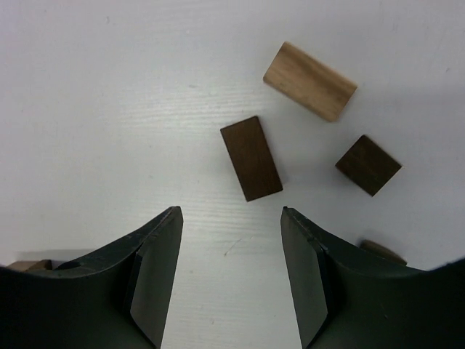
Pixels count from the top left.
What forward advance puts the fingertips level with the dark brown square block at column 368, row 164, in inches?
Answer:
About 2.1 in.
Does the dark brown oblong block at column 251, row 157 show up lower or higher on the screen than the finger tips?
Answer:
Higher.
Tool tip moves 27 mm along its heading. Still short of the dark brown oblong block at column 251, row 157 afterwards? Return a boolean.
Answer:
True
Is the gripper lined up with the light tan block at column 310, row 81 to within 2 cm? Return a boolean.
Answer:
False
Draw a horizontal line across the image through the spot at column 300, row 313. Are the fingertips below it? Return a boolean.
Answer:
False.
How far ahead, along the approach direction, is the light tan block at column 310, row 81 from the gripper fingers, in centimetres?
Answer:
About 9.5 cm.
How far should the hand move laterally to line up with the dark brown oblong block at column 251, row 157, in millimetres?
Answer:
Right: 15 mm.
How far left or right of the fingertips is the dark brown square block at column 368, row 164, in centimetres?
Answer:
Right: 9.7 cm.
